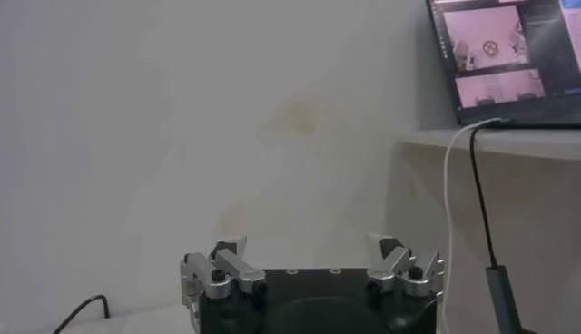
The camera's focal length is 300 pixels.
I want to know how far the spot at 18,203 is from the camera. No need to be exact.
53 centimeters

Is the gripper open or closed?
Open, with nothing held

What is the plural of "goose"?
Geese

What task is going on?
No clear task is visible; the empty gripper is just facing a wall.

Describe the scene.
A black gripper with two silver-jointed fingers faces a plain pale wall with faint brownish stains. At the upper right, a screen showing pinkish camera views sits on a white shelf, with a white cable and a black cable hanging down. Another black cable curves up at the lower left.

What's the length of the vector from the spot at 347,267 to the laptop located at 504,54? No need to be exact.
52 centimeters

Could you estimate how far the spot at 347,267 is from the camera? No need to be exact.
63 centimeters

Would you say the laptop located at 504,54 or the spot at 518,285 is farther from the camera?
The spot at 518,285

